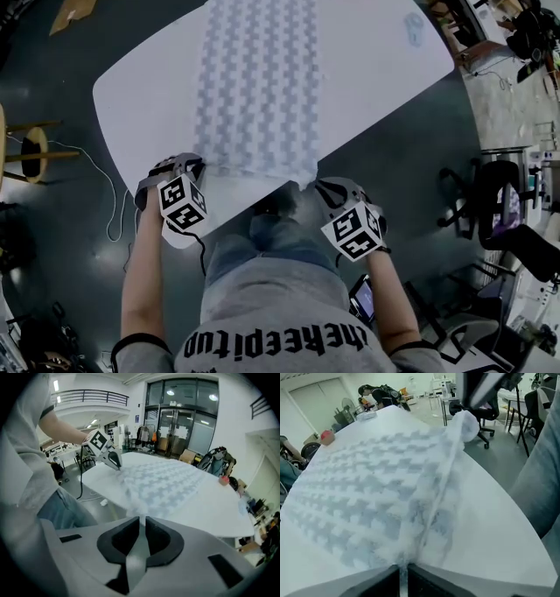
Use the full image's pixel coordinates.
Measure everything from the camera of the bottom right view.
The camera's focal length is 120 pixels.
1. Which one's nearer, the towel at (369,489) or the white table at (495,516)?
white table
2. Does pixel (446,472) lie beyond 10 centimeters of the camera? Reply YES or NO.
YES
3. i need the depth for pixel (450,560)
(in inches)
4.3
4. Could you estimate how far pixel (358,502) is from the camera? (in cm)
15.6
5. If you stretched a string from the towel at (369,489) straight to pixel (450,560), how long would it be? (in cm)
14.8
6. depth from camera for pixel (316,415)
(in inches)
110.1
